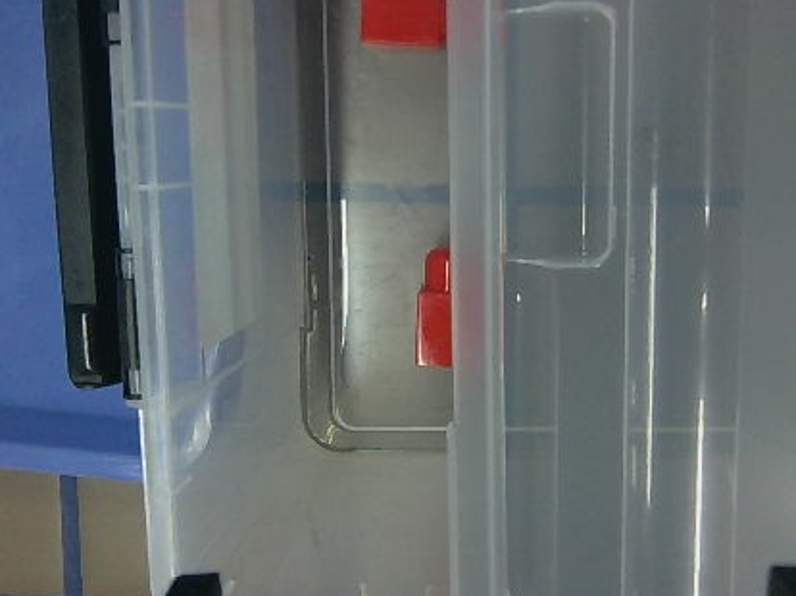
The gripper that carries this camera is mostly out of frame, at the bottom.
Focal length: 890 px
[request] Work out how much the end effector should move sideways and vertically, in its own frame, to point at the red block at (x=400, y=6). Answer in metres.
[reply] Go 0.024 metres to the left and 0.149 metres up.
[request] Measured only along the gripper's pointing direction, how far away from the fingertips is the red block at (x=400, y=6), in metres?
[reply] Around 0.270 metres to go.
